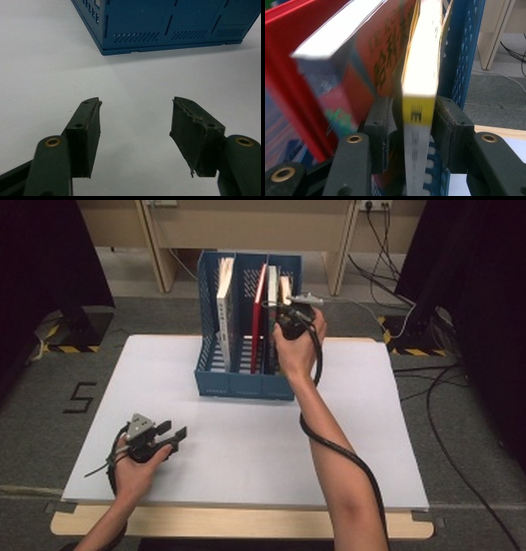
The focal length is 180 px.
[INFO] the blue file rack @ (170, 25) depth (mm): 225
[INFO] estimated 3D distance, pixel (206, 103) to the blue file rack @ (170, 25) (mm): 109
[INFO] pixel (31, 10) z-depth (mm): 270
[INFO] pixel (125, 8) to pixel (183, 63) dist (mm): 102
[INFO] measured depth of pixel (22, 9) (mm): 266
[INFO] pixel (232, 176) observed depth (mm): 58
